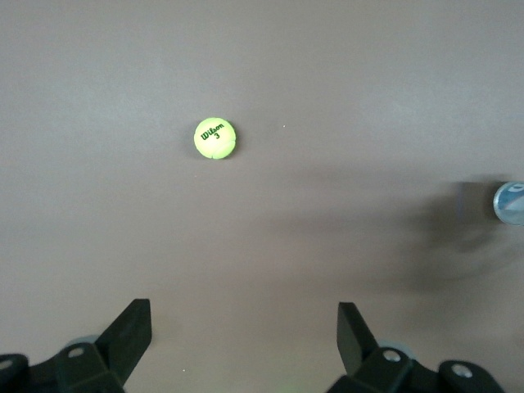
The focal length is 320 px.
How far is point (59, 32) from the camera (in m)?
0.520
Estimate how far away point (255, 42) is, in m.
0.540
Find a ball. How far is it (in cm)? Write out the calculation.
Pixel: (215, 137)
Edge pixels: (194, 138), (235, 138)
Apparent span = 235 - 194 = 41 px
True span ≈ 6.6 cm
Depth = focal length × true span / apparent span = 320 × 6.6 / 41 = 51.5 cm
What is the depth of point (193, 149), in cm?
56.6
